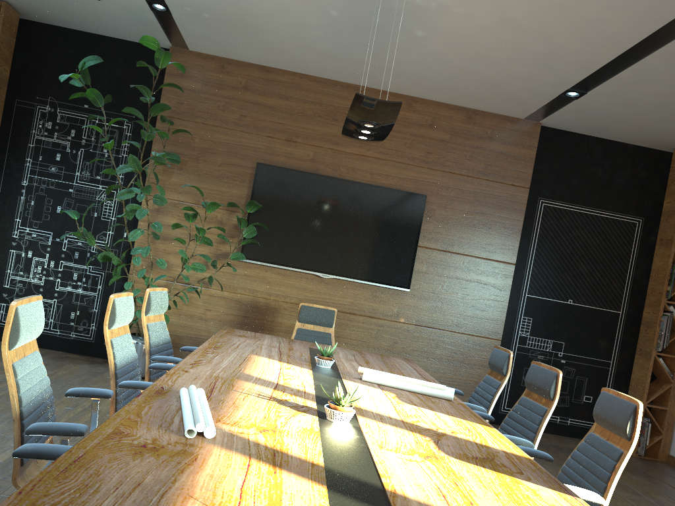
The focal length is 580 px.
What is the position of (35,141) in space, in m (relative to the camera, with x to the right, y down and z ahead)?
(-3.49, -1.60, 6.75)

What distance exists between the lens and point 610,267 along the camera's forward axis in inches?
285

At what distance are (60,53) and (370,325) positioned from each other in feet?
15.7

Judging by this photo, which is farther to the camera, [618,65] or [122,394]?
[618,65]

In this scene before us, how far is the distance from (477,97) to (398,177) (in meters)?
1.25

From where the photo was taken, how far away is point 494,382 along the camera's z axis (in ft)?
15.4

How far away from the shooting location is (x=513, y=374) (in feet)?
23.6

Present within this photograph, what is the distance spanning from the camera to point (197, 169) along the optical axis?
6.78m

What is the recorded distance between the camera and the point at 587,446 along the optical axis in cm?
315

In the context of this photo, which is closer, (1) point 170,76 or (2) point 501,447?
(2) point 501,447

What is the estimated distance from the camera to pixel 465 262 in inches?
276

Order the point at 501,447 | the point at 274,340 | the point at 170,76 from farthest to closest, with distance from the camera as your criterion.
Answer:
the point at 170,76
the point at 274,340
the point at 501,447

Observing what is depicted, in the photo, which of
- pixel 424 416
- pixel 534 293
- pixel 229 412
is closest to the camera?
pixel 229 412

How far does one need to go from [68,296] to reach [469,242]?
15.6 feet

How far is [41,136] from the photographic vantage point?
6758 millimetres

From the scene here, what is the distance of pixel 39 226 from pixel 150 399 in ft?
17.0

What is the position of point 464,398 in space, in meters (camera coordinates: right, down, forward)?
(1.53, 1.44, 7.05)

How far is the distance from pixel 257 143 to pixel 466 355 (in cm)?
353

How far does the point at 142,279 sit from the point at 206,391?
4.31 m

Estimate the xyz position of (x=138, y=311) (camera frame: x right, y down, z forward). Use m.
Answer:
(-2.07, 0.33, 6.08)

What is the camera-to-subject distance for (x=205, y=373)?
3.22 meters

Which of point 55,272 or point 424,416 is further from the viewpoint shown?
point 55,272

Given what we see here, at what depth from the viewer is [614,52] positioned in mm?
4886
